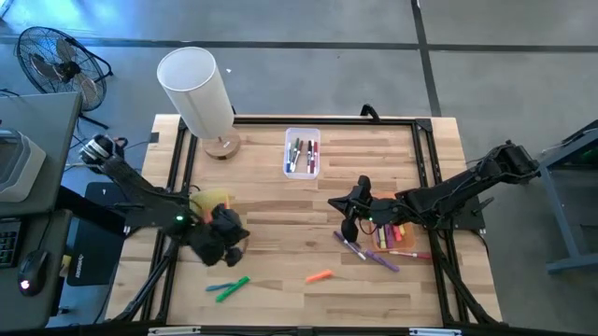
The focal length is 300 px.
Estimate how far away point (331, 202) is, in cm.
86.0
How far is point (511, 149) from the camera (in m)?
0.71
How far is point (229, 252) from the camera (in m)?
0.79
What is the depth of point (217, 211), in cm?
85.8
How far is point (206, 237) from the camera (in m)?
0.71
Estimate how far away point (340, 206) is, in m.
0.83
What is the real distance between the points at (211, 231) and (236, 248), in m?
0.08
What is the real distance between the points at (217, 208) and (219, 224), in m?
0.08
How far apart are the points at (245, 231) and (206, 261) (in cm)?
19.7
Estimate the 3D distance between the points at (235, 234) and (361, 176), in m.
0.39
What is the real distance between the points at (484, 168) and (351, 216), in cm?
33.3
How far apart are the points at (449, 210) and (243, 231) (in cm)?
61.2
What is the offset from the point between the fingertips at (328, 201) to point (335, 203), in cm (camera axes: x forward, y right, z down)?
-2.5, 1.9, 0.5
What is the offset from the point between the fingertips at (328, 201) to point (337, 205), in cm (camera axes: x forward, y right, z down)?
-3.3, 2.3, 1.0
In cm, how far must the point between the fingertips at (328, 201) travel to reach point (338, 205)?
4.4
